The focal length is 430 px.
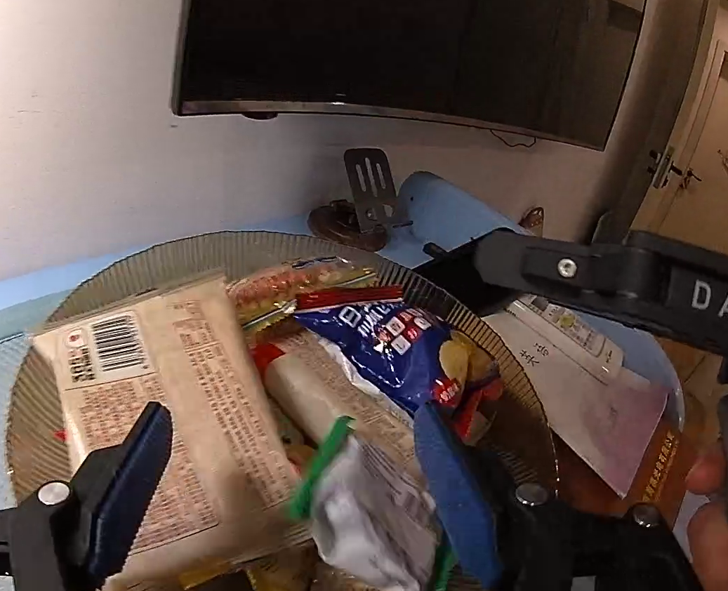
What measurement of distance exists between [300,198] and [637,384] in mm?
405

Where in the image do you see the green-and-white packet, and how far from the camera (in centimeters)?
(375, 523), 13.1 centimeters

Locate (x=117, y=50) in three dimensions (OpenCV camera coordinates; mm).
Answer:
(-174, -186, 245)

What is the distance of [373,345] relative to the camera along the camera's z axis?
21.1 cm

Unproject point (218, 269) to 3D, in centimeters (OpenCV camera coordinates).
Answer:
(-9.2, -1.7, 26.4)

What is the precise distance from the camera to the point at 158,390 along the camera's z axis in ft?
0.484

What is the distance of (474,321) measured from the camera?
27.2 centimetres

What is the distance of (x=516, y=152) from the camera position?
78.7 cm

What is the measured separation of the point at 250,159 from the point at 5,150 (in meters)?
0.229

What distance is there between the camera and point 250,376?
165mm

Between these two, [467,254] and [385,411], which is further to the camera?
[467,254]

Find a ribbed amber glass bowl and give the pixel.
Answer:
[35,411]

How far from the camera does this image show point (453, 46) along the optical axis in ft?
1.086

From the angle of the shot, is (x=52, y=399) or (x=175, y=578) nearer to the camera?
(x=175, y=578)

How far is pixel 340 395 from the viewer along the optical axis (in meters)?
0.203

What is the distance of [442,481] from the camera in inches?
3.68

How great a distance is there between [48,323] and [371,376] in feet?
0.527

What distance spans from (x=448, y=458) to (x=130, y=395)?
0.380 ft
